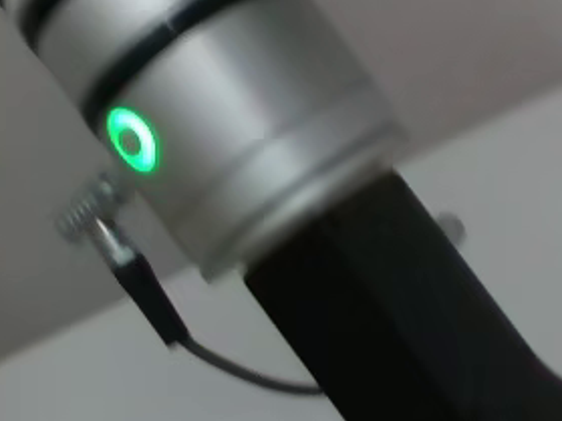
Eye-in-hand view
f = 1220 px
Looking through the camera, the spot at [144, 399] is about 64.0 cm away.
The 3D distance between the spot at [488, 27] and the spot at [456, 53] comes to 4.3 cm.
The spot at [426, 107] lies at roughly 94.8 cm from the camera.
